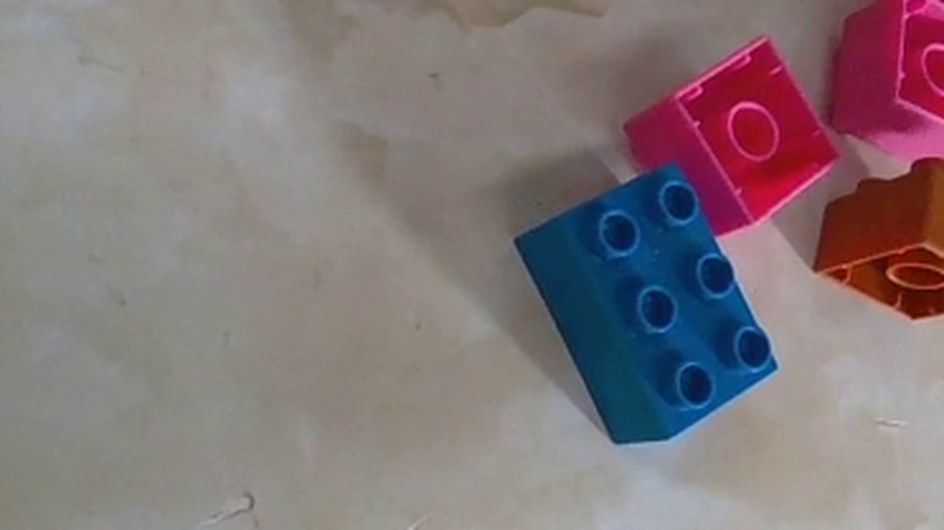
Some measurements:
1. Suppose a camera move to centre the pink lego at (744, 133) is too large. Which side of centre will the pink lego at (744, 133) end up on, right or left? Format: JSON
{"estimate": "left"}
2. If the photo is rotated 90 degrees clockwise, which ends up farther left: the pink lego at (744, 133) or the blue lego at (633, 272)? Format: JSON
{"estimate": "the blue lego"}
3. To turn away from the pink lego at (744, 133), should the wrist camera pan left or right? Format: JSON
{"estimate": "left"}
